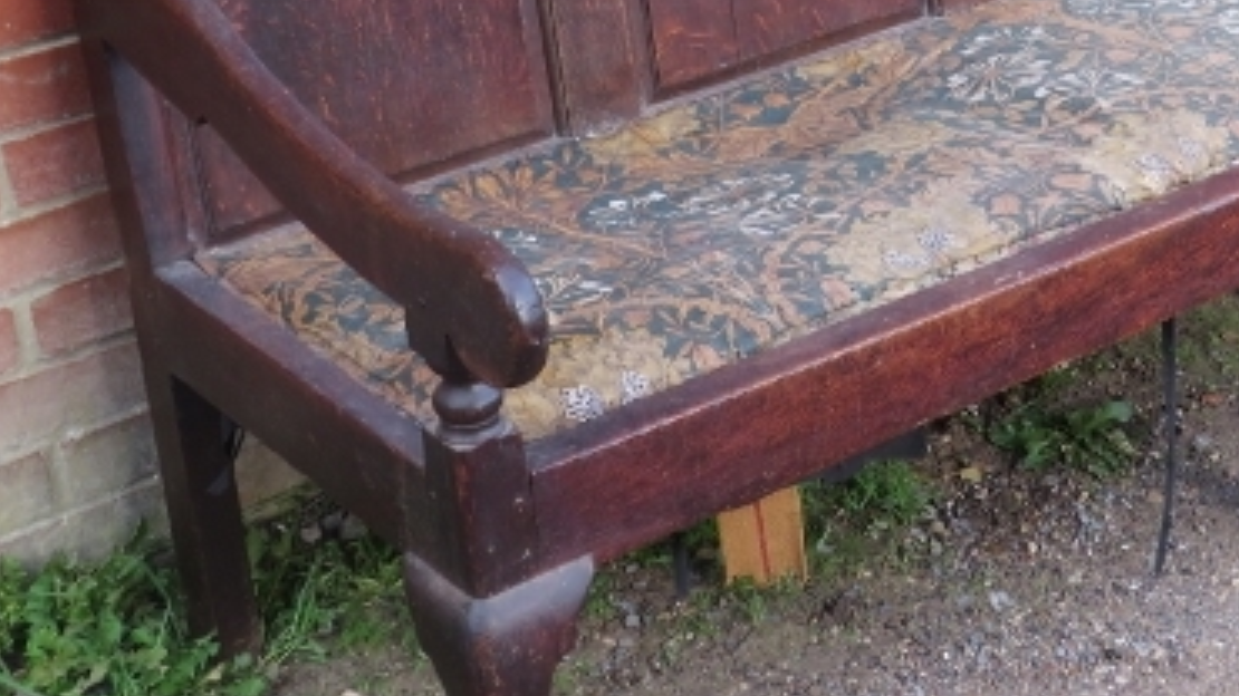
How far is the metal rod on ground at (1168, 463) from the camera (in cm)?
288.7
